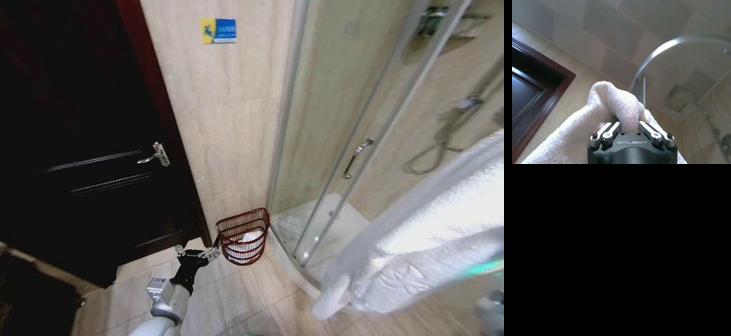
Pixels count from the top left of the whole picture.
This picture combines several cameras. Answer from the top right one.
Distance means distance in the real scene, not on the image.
How far apart, point to point, are pixel [704, 25] and pixel [644, 23]? Around 550 millimeters.
How far does the camera sit from pixel [722, 89]? Around 1154 millimeters.
Calculate the distance from pixel [668, 56] to pixel [575, 9]. Around 1066 millimeters.
Calculate the distance from pixel [646, 37] to pixel [722, 89]. Around 900 millimeters.
Which one is more in the foreground, pixel [575, 9] or pixel [704, 25]? Pixel [704, 25].
Depth of pixel [643, 29] from the viewer? Around 1131 millimeters.
what depth is pixel [644, 23] at Around 1105 millimeters.
